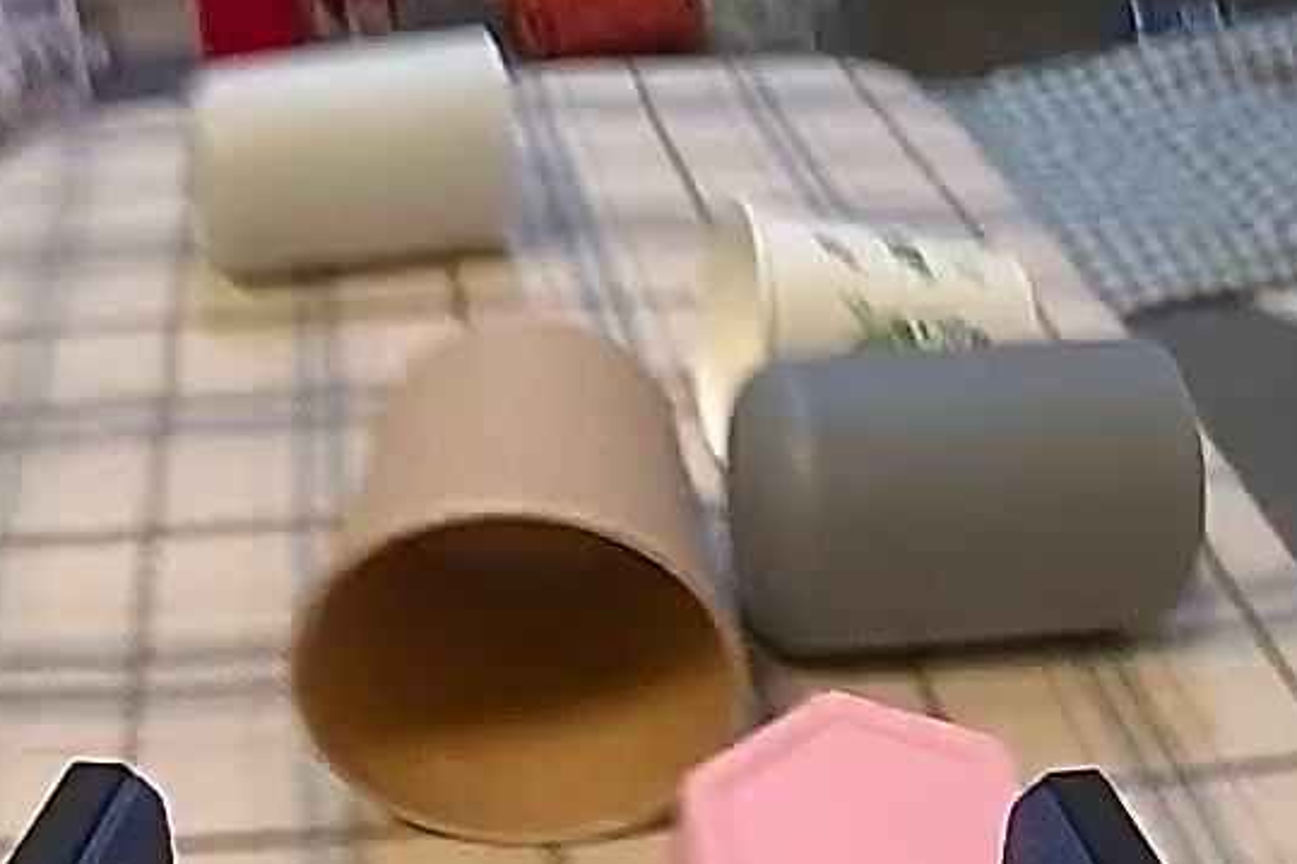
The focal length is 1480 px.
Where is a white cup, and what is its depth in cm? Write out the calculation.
Position in the image: (362, 184)
Opposite edges: (187, 175), (517, 136)
Size in the image = sqrt((517 - 187)**2 + (175 - 136)**2) = 332 px
True size ~ 10.6 cm
Distance = focal length * true size / size in the image = 1480 * 10.6 / 332 = 47.3 cm
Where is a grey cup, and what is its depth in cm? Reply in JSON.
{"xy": [963, 509], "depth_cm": 31.6}
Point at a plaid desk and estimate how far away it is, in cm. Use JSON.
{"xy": [205, 593], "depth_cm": 36.8}
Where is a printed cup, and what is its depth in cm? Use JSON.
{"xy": [867, 292], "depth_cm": 37.6}
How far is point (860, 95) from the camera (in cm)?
61.1
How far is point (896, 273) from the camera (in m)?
0.38
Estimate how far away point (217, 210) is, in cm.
46.1
